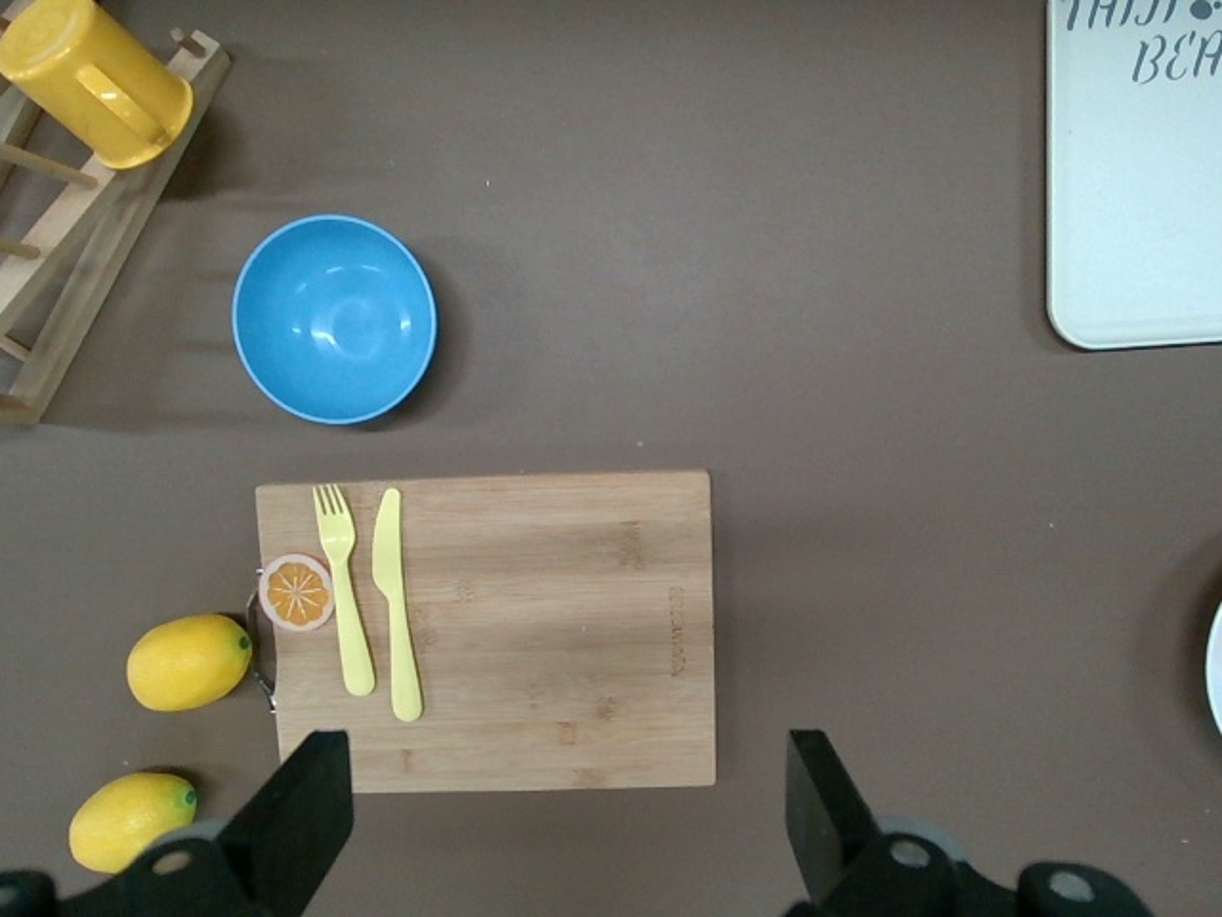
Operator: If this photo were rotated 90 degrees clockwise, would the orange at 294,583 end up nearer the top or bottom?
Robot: Top
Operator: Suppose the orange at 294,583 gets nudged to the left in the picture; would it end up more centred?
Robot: No
